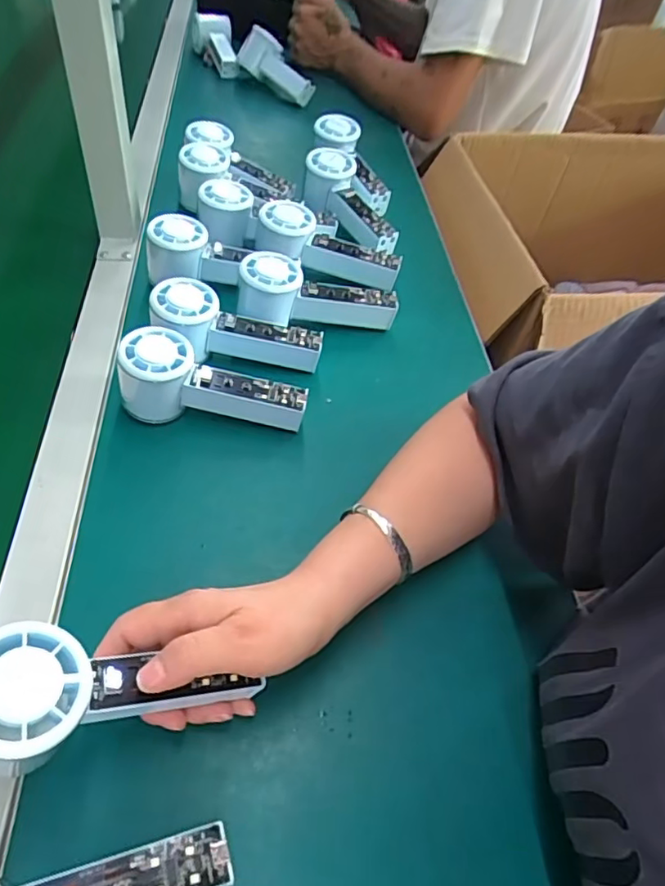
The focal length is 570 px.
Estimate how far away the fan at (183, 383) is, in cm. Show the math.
Opposite edges: (117, 379), (308, 391)
Physical span ≈ 15.9 cm
Apparent span = √((308 - 117)² + (391 - 379)²) = 191 px
Distance from the camera = focal length × physical span / apparent span = 570 × 15.9 / 191 = 47.5 cm
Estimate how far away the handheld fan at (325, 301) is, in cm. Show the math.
Opposite edges: (238, 273), (395, 317)
Physical span ≈ 15.5 cm
Apparent span = √((395 - 238)² + (317 - 273)²) = 163 px
Distance from the camera = focal length × physical span / apparent span = 570 × 15.5 / 163 = 54.2 cm
